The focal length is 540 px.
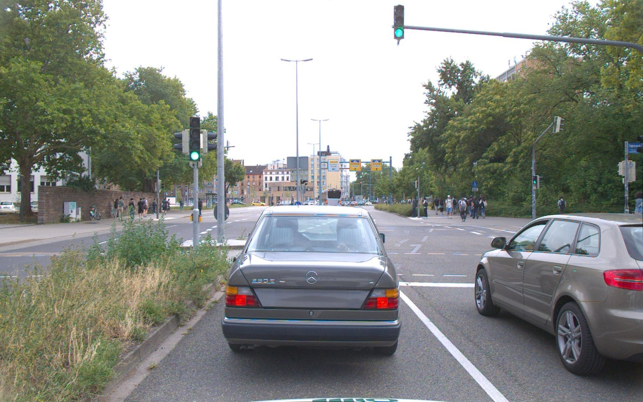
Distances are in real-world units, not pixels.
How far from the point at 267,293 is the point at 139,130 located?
35.3 m

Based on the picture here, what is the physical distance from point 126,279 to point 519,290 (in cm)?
464

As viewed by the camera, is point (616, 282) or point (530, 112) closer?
point (616, 282)

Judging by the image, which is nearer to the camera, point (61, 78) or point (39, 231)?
point (39, 231)

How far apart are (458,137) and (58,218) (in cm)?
3632

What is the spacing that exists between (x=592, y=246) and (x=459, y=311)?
110 inches

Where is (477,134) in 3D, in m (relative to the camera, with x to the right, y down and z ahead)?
(14.86, -5.94, 53.46)

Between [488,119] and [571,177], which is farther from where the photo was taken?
[488,119]

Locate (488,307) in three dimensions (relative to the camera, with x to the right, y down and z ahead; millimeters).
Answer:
(2254, 1455, 7541)

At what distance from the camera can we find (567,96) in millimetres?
42799

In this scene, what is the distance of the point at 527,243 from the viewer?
680 centimetres

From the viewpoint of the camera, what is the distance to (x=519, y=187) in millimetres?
43758

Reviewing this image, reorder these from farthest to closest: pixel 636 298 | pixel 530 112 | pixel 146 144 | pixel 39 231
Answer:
1. pixel 530 112
2. pixel 146 144
3. pixel 39 231
4. pixel 636 298

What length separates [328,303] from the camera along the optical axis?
447 cm

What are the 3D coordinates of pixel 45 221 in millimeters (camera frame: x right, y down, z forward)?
(-17685, 1431, 34035)

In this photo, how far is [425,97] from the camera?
6928 centimetres

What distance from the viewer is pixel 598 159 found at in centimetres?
4408

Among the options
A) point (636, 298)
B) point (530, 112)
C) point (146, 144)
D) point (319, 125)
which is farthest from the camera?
point (319, 125)

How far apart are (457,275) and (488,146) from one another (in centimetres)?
4025

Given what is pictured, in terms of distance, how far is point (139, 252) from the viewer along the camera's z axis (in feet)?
26.6

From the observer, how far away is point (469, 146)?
55315 millimetres

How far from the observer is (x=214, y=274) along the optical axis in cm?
805

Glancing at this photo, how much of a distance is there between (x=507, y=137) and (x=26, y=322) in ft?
160
